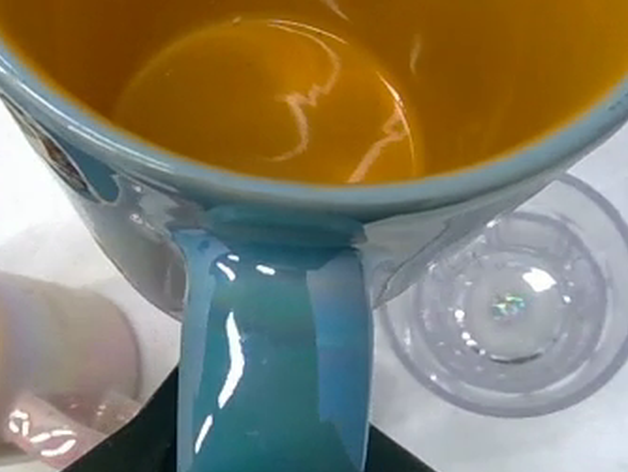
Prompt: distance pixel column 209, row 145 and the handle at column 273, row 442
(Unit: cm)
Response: Around 9 centimeters, point to point.

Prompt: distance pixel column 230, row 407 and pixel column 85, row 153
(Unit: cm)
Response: Around 3 centimeters, point to point.

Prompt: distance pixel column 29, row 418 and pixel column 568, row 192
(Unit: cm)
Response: Around 24 centimeters, point to point.

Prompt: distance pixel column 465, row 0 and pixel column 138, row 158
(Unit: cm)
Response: Around 9 centimeters, point to point.

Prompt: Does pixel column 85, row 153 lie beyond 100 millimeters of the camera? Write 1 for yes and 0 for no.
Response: 0

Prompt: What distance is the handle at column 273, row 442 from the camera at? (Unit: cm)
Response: 7 centimeters or so.

